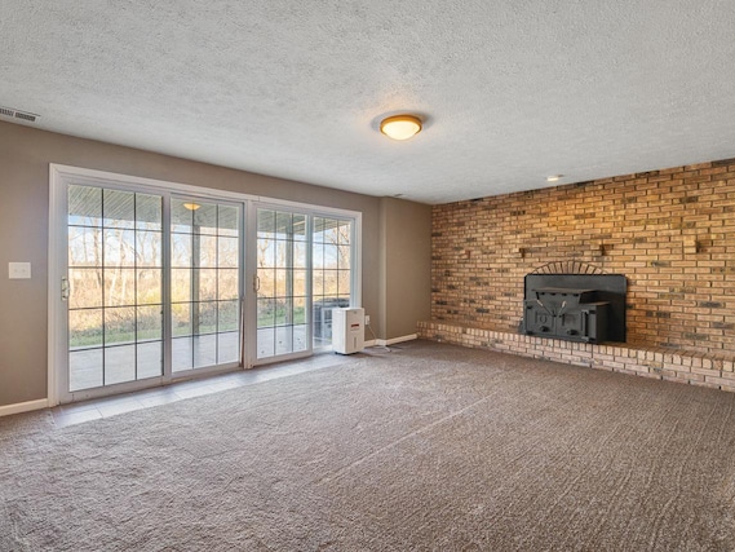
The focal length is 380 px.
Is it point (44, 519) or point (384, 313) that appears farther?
point (384, 313)

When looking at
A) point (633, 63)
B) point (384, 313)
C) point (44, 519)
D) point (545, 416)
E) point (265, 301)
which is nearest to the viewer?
point (44, 519)

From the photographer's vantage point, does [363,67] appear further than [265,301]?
No

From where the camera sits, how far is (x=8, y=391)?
3070mm

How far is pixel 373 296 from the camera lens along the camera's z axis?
6.24m

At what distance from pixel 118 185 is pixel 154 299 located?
119 centimetres

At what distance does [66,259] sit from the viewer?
337 centimetres

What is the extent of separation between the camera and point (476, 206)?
256 inches

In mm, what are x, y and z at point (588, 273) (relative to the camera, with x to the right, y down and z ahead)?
(2993, -36, 5353)

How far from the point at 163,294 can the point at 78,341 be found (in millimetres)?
854

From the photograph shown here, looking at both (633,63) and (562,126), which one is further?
(562,126)

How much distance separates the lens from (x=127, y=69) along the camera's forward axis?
228 cm

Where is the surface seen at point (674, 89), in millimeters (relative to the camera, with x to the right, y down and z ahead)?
(2046, -1243, 2654)

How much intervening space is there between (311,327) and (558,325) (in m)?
3.32

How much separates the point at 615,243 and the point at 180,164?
17.8ft

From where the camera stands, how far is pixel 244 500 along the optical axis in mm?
1995

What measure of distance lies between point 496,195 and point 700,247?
2610mm

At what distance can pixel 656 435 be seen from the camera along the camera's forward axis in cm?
295

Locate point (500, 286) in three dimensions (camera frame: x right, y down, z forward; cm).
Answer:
(211, 16, 623)

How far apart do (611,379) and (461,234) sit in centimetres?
313

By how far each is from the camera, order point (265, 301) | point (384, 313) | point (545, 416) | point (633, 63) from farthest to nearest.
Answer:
point (384, 313), point (265, 301), point (545, 416), point (633, 63)

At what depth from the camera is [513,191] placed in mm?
6004

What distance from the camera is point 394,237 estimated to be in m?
6.43
